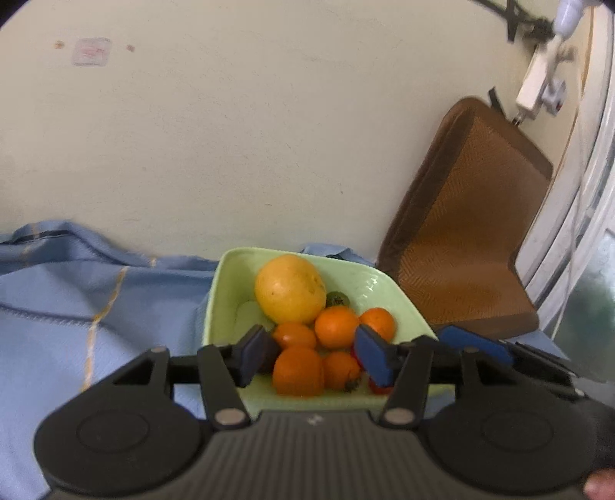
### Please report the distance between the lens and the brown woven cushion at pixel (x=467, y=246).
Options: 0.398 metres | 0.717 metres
0.398 metres

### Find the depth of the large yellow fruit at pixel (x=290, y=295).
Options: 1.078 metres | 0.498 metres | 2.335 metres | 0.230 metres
0.230 metres

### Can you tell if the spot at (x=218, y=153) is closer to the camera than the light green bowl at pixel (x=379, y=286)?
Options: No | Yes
Yes

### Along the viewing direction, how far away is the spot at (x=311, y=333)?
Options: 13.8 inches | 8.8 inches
8.8 inches

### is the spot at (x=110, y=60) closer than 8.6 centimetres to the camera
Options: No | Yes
No

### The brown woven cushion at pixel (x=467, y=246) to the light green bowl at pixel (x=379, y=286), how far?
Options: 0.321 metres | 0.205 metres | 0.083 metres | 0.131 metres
0.205 metres

